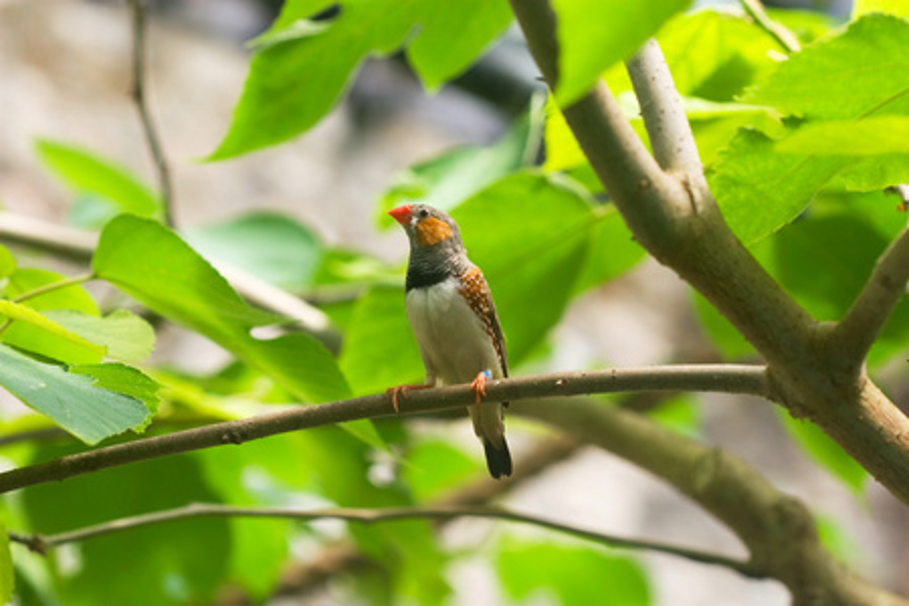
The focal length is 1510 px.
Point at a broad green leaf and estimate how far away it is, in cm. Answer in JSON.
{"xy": [209, 306], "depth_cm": 46.9}
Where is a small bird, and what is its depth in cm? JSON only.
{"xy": [455, 322], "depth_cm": 56.7}
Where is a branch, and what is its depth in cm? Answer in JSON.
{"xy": [368, 516], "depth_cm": 57.5}
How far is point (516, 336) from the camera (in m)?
0.59
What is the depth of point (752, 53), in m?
0.53
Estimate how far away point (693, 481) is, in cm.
60.3
